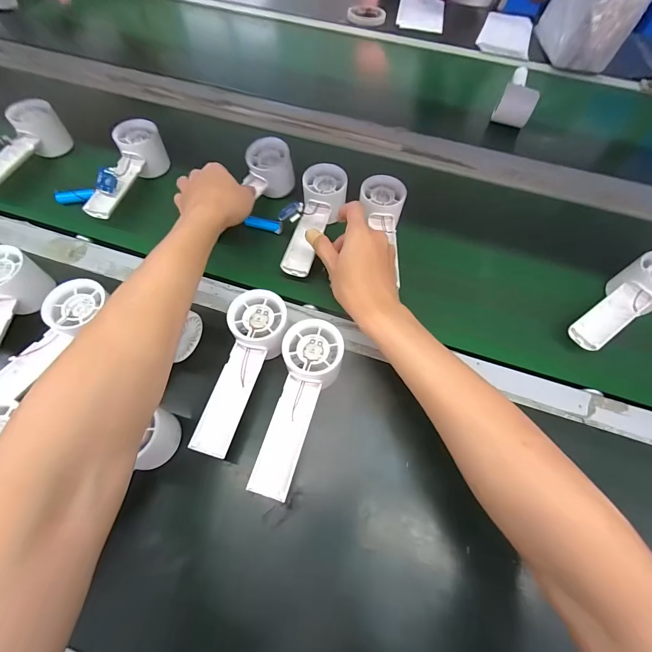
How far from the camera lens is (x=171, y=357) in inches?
9.96

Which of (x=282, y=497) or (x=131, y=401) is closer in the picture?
(x=131, y=401)

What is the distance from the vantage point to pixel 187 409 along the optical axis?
0.369 m

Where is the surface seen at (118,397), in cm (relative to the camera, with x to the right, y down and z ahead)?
(-12.6, 4.3, 20.2)

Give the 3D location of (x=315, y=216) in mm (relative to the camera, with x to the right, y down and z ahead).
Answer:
(-14, -146, 443)

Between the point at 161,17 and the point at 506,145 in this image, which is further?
the point at 161,17

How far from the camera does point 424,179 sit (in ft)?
2.310

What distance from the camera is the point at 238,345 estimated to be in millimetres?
335

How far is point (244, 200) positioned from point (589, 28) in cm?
78.7

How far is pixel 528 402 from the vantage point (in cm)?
34.9

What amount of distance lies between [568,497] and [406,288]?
0.469 m

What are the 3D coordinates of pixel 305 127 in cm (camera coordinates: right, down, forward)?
(-3.6, -34.5, 57.6)

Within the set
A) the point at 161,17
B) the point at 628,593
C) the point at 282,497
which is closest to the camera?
the point at 628,593

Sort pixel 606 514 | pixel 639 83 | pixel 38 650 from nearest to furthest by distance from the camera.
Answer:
1. pixel 38 650
2. pixel 606 514
3. pixel 639 83

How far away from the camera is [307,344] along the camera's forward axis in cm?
32.3

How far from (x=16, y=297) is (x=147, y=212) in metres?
0.222

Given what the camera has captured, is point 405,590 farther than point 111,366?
Yes

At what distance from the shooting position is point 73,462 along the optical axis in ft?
0.579

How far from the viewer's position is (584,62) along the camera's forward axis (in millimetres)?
680

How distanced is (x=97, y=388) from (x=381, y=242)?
258 millimetres

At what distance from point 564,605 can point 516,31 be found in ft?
3.567

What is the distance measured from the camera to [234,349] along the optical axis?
333 millimetres

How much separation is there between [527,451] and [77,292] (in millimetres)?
420
